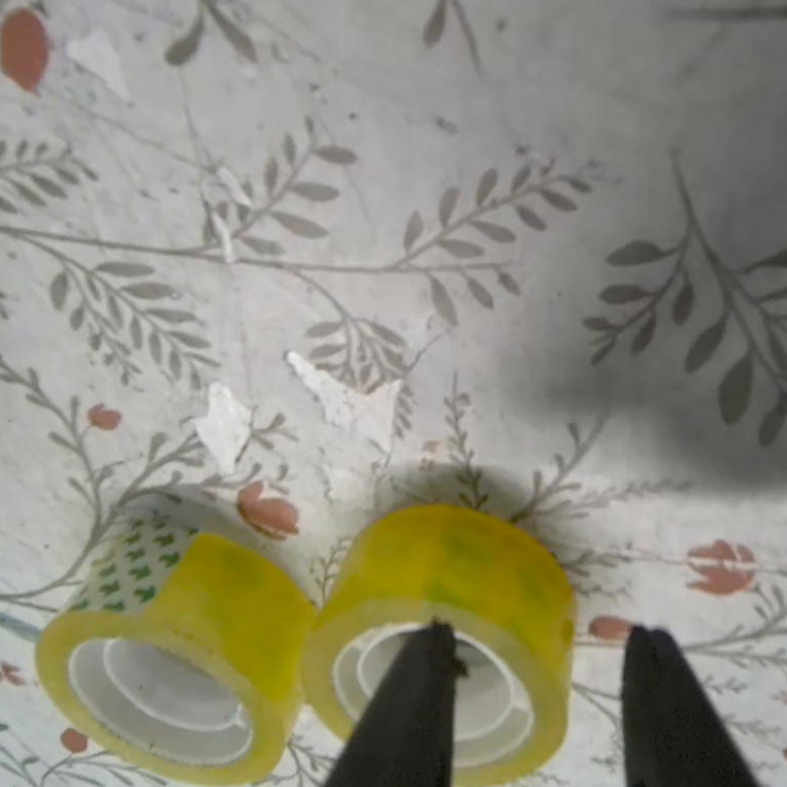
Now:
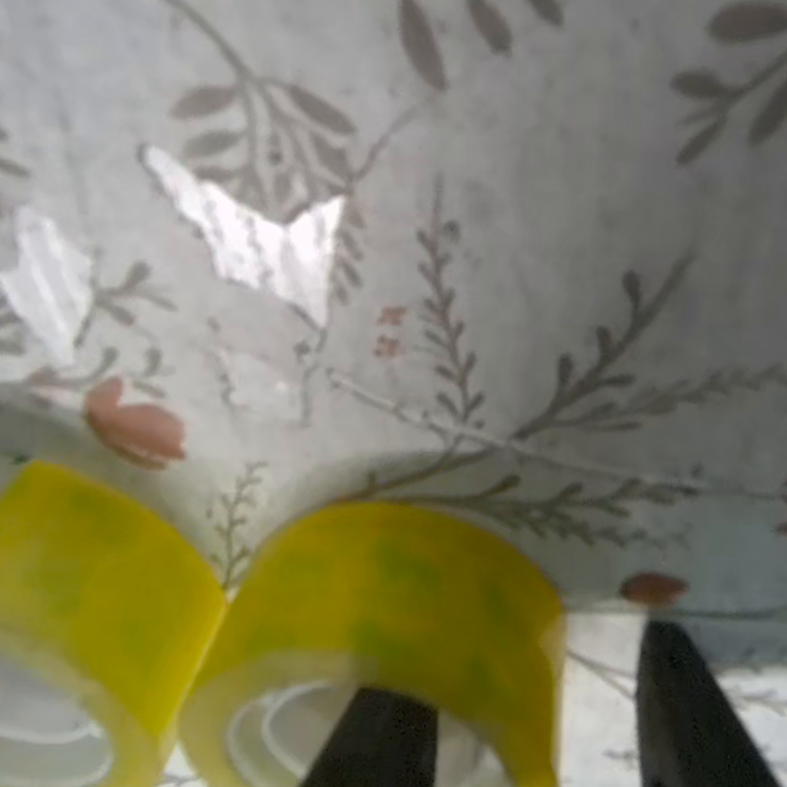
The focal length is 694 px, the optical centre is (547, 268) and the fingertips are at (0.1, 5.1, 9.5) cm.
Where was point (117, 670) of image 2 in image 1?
[256, 670]
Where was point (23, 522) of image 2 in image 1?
[196, 573]
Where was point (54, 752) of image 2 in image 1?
[211, 737]
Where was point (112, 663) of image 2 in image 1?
[253, 666]
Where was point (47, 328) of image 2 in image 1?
[220, 451]
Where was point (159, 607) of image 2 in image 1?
[280, 630]
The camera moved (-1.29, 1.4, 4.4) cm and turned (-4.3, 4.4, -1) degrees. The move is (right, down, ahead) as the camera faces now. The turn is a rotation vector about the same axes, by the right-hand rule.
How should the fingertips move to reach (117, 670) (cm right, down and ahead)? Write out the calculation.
Match in image 1: (256, 670)
Lens distortion: small
With the camera's turn undone = (256, 670) rotated by (4.3, -4.4, 1) degrees = (198, 610)
Disparity in x = 198 - 117 = 81 px
Pixels from centre = 198 - 547 = -349 px
Depth = (focal length · move right - pixels from centre · move ahead) / disparity = (694 · (-1.29) - (-349) · 4.4) / 81 = (-895.26 - (-1535.6)) / 81 = 640.34 / 81 = 7.9 cm
Right of the camera ≈ -4.9 cm
Down from the camera ≈ 4.3 cm
Offset = (right, down, depth) - fingertips = (-4.9, 4.3, 7.9) - (0.1, 5.1, 9.5) = (-5.0, -0.8, -1.6) cm
Would the fingertips close on that exact spot? maybe
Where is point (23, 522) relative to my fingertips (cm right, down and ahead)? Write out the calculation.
Match in image 1: (196, 573)
Lens distortion: small
With the camera's turn undone = (196, 573) rotated by (4.3, -4.4, 1) degrees = (133, 518)
Disparity in x = 133 - 23 = 110 px
Pixels from centre = 133 - 547 = -414 px
Depth = (focal length · move right - pixels from centre · move ahead) / disparity = (694 · (-1.29) - (-414) · 4.4) / 110 = (-895.26 - (-1821.6)) / 110 = 926.34 / 110 = 8.4 cm
Right of the camera ≈ -6.4 cm
Down from the camera ≈ 2.9 cm
Offset = (right, down, depth) - fingertips = (-6.4, 2.9, 8.4) - (0.1, 5.1, 9.5) = (-6.5, -2.2, -1.1) cm
Would the fingertips close on that exact spot? no
